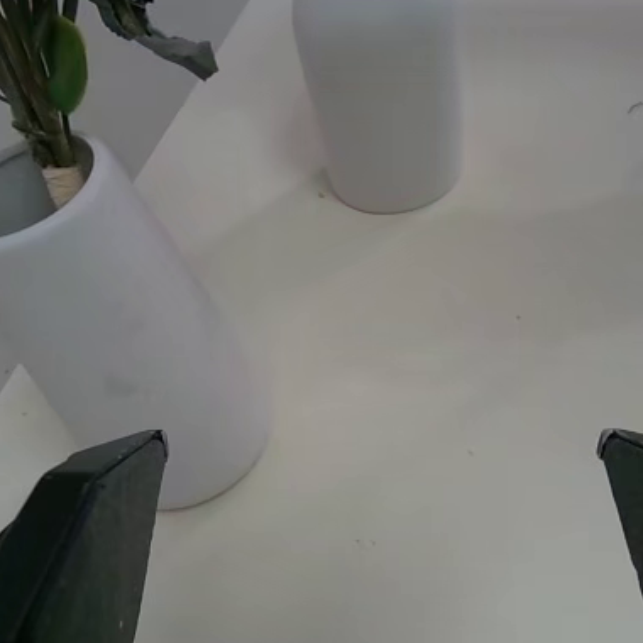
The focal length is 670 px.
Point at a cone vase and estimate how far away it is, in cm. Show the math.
Position in the image: (107, 322)
Endpoints: (31, 375), (187, 269)
Apparent size = √((187 - 31)² + (375 - 269)²) = 189 px
Real size ≈ 6.4 cm
Distance from the camera = focal length × real size / apparent size = 670 × 6.4 / 189 = 22.7 cm
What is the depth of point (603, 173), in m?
0.348
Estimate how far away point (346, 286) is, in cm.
34.3
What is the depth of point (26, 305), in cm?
19.8
